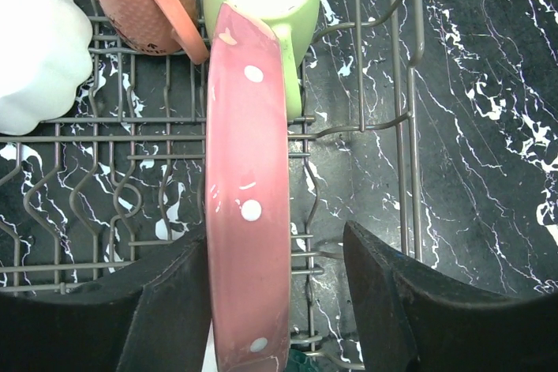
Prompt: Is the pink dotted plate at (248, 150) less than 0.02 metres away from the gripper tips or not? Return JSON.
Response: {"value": false}

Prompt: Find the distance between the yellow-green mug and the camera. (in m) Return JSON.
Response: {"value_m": 0.190}

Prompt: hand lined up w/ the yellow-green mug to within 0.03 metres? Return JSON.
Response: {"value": false}

